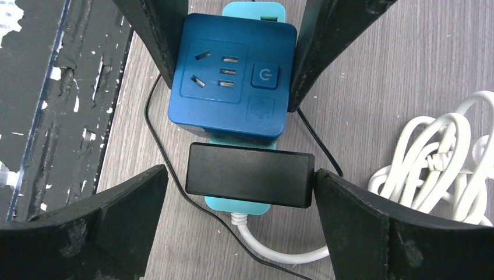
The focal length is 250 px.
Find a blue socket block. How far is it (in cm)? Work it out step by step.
Location: (230, 88)
Endpoints: (175, 70), (289, 85)
Size in pixels = √((289 − 175)² + (85 − 70)²) = 115 px
Physical size ≈ 5.7 cm
Distance = focal length × physical size ÷ size in pixels = 250 × 5.7 ÷ 115 = 12.4 cm
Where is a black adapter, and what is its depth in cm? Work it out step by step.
Location: (240, 173)
Endpoints: (188, 167), (313, 181)
Size in pixels = √((313 − 188)² + (181 − 167)²) = 126 px
Physical size ≈ 6.9 cm
Distance = focal length × physical size ÷ size in pixels = 250 × 6.9 ÷ 126 = 13.7 cm
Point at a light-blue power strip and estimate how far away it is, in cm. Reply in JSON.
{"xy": [268, 11], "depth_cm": 15.3}
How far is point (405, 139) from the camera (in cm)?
21.2
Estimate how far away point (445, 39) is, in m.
0.239
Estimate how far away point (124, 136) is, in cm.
21.5
